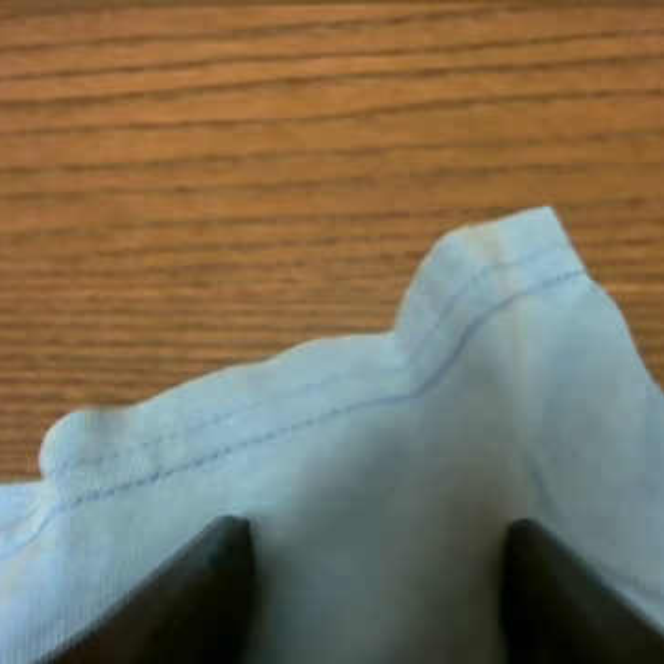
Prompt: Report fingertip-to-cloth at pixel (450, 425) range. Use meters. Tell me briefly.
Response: 0.027 meters.

